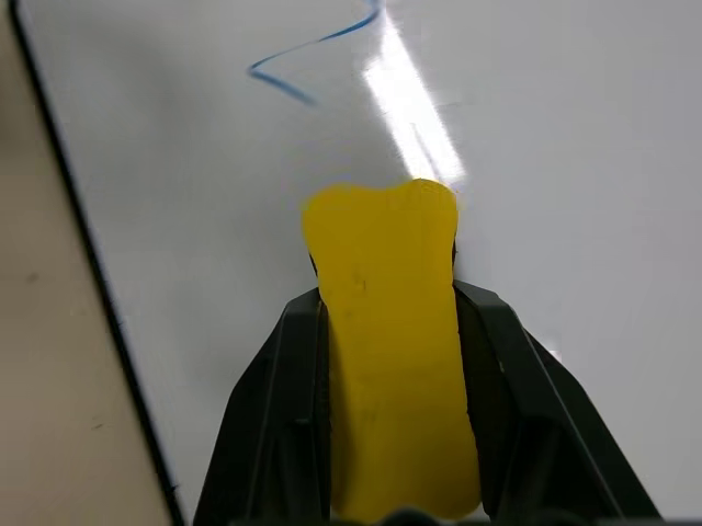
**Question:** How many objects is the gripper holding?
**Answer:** One object

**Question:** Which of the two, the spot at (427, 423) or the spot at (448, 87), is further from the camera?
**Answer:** the spot at (448, 87)

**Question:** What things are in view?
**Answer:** A yellow block-like object, black gripper fingers, a white surface with a dark edge, and a blue mark.

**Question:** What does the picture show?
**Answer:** A black gripper holds a yellow block-like object over a glossy white surface with a blue mark on it.

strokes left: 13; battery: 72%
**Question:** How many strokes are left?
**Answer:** 13 strokes

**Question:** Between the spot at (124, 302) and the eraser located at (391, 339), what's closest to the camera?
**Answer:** the eraser located at (391, 339)

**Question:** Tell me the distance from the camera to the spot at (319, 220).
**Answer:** 9.2 centimetres

